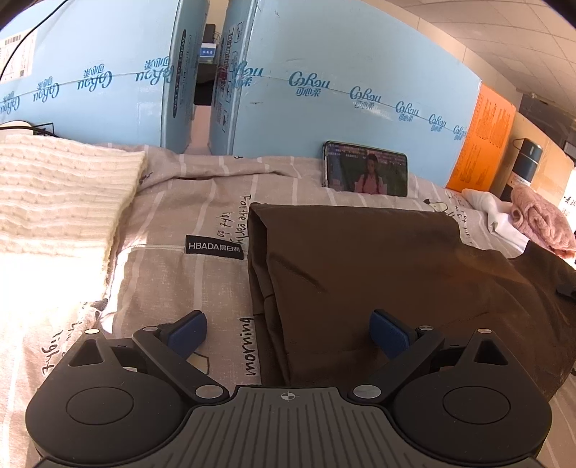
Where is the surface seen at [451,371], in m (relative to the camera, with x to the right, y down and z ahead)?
(0.048, 0.036, 0.062)

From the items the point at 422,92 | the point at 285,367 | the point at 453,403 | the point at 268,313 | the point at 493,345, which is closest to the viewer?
the point at 453,403

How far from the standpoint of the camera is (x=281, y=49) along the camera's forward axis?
0.24 m

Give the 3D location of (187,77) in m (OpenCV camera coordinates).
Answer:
(-0.146, -0.243, 0.309)

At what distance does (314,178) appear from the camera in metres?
0.34

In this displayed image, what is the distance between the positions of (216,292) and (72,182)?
0.572 ft

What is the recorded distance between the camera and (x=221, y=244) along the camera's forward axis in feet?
0.66

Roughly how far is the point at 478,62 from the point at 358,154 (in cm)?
564.2

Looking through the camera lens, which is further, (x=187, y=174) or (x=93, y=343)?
(x=187, y=174)

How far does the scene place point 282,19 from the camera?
0.22 meters

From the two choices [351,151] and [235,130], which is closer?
[235,130]

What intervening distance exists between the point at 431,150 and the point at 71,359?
0.53 meters

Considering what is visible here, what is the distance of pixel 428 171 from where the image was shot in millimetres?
450

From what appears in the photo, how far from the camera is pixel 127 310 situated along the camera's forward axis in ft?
0.45

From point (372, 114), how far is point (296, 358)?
1.119 ft

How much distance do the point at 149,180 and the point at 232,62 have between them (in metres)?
0.18

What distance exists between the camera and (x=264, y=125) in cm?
29.4

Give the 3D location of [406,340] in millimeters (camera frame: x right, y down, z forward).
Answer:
(46, 37, 95)

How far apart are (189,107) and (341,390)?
0.45 metres

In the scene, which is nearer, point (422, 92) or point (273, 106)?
point (273, 106)

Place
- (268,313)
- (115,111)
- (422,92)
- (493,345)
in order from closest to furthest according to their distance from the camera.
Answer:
(493,345) < (268,313) < (115,111) < (422,92)

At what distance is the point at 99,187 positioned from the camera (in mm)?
186

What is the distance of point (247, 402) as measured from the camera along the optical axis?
5.6 cm
